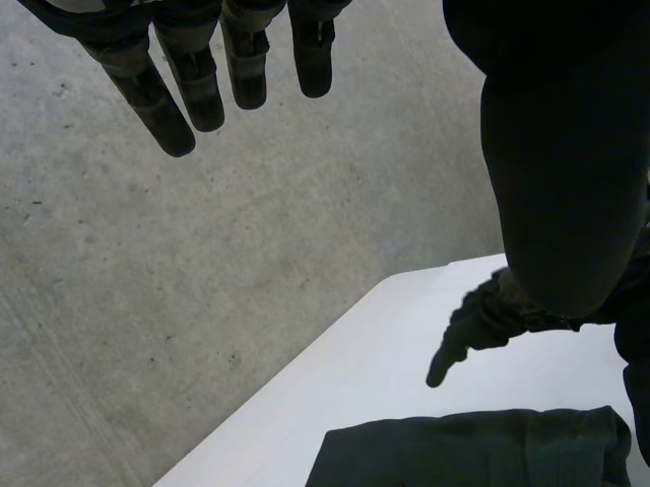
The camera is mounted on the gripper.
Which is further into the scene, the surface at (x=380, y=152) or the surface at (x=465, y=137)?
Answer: surface at (x=465, y=137)
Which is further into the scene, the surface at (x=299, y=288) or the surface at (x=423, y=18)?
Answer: surface at (x=423, y=18)
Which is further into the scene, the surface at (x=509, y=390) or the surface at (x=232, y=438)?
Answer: surface at (x=232, y=438)
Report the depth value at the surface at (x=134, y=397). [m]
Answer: 0.580
